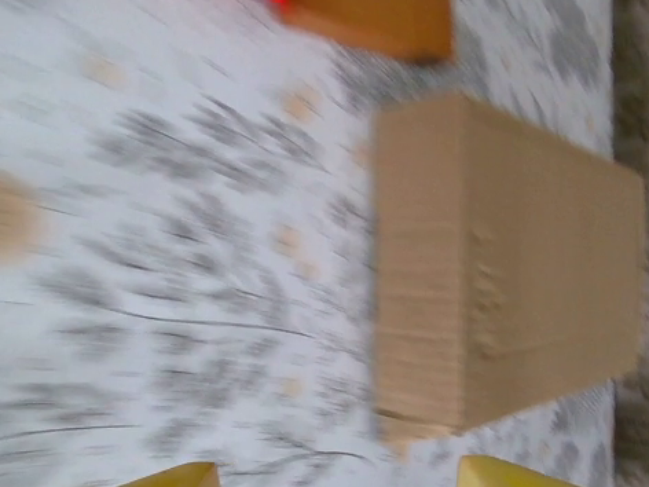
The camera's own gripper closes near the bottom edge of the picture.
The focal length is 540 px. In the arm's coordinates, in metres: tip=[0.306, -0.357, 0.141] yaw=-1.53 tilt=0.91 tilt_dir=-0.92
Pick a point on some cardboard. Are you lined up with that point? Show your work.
Cardboard: at (509, 237)
Where the gripper would land, going straight down: (71, 400)
Offset right in the picture: about 0.197 m
Offset up in the picture: about 0.062 m
Picture right, in the arm's axes = (cos(yaw), sin(yaw)) = (cos(-1.53), sin(-1.53)) = (0.041, -0.999)
Picture up, in the arm's axes = (-sin(yaw), cos(yaw)) = (0.999, 0.041)
Move = offset right * picture right + offset up * picture up = 0.197 * (0.041, -0.999) + 0.062 * (0.999, 0.041) = (0.070, -0.194) m
New position = tip + move = (0.306, -0.357) + (0.070, -0.194) = (0.376, -0.551) m
Distance to move = sqrt(0.070^2 + (-0.194)^2) = 0.206 m
Lined up (within 0.02 m)? 0.206 >= 0.02, so no
